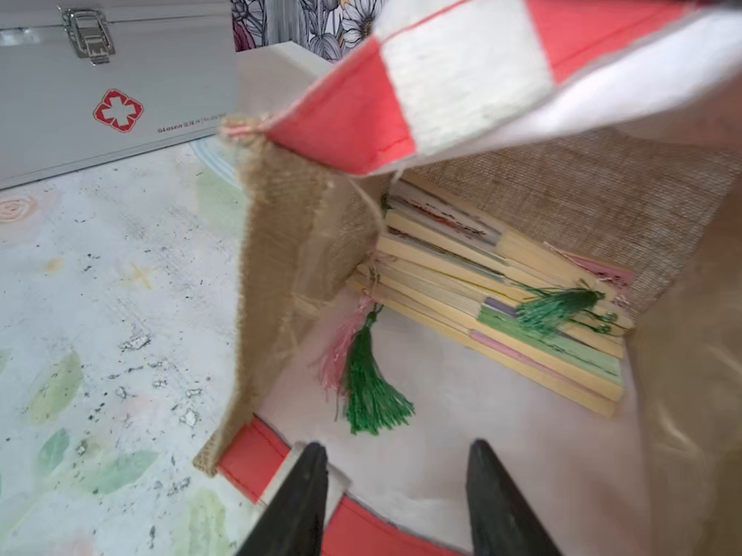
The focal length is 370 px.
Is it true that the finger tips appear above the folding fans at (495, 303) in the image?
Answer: No.
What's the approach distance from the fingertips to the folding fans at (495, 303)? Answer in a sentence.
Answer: Measured along the approach axis, the fingertips are short of the folding fans at (495, 303) by 0.188 metres.
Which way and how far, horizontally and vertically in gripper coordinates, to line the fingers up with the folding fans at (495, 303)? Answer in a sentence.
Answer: The in-plane displacement from the gripper axis to the folding fans at (495, 303) amounts to 0.078 metres to the right and 0.085 metres down.
